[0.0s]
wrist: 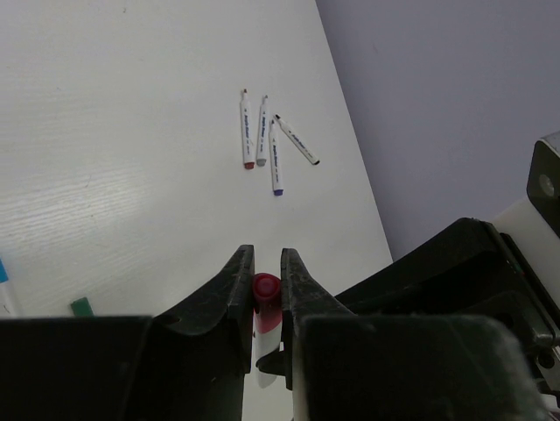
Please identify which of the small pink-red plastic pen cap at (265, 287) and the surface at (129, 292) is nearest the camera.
The small pink-red plastic pen cap at (265, 287) is nearer.
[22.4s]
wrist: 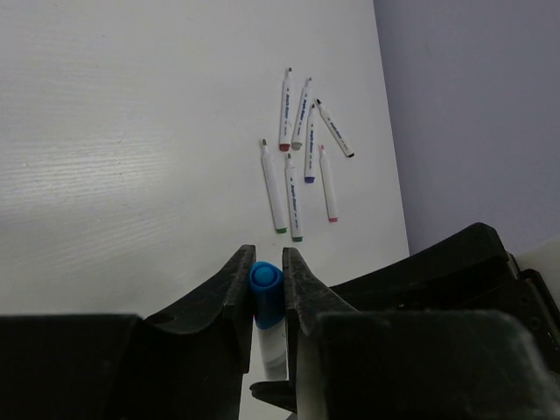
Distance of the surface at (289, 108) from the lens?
I'd estimate 17.0 in.
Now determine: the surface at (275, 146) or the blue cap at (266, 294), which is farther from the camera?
Looks like the surface at (275, 146).
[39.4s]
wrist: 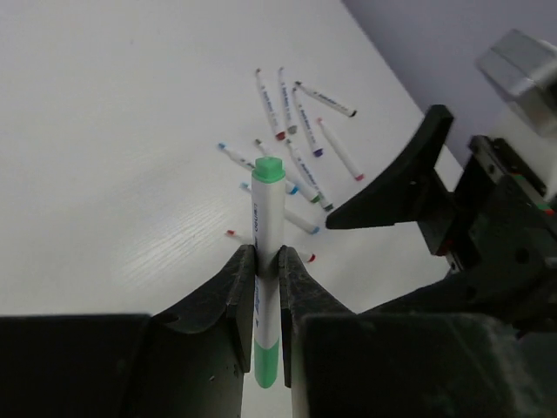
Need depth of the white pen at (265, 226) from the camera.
Its depth is about 5.3 in.
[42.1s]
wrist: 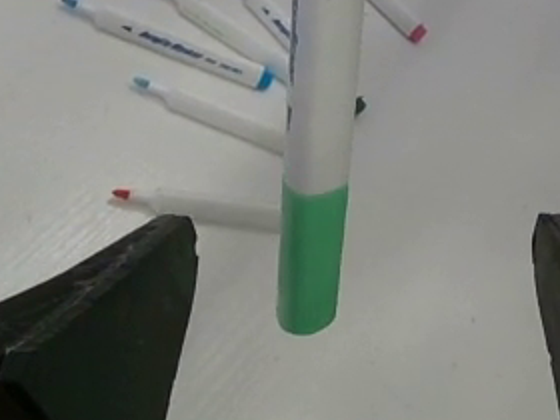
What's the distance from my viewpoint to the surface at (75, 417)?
About 3.9 in.
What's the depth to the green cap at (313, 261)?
5.9 in.
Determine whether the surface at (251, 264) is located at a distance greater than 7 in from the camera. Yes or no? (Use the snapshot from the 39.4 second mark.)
no
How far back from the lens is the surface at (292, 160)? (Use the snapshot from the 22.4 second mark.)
Maybe 17.2 in.
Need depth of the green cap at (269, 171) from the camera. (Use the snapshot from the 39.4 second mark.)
Approximately 5.0 in.
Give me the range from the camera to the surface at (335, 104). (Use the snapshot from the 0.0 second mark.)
It's roughly 26.3 in from the lens.
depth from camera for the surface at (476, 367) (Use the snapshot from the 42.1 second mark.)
It's 16.0 in away.
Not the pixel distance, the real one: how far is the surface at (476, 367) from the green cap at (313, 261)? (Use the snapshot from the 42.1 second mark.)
That's roughly 11.1 in.
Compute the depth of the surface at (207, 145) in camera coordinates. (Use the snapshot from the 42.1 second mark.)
Estimated at 15.7 in.
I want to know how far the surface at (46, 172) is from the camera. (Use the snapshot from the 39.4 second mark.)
Roughly 12.0 in.
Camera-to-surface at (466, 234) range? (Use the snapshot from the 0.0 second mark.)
I'd say 6.3 in.
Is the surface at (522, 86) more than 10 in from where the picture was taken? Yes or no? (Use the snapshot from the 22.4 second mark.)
yes
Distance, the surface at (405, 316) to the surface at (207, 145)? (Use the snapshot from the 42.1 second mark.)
Estimated: 5.2 in.
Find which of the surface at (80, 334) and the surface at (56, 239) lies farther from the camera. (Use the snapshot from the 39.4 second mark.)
The surface at (56, 239) sits farther back.
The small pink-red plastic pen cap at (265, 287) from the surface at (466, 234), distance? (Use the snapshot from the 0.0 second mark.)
Approximately 3.9 in.
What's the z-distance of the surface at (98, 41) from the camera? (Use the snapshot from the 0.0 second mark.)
About 12.4 in.
